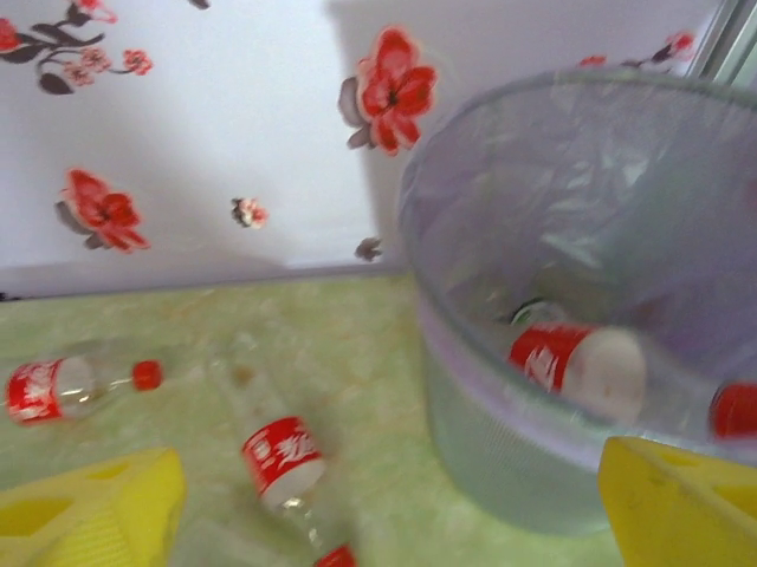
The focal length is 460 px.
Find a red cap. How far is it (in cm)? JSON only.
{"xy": [735, 402], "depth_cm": 18.2}
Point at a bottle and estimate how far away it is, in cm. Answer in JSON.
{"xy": [285, 461], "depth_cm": 37.4}
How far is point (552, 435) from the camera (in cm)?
19.7
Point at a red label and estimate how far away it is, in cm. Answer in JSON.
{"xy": [542, 351], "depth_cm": 25.6}
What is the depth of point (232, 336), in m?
0.523
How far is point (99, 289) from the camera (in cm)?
58.8
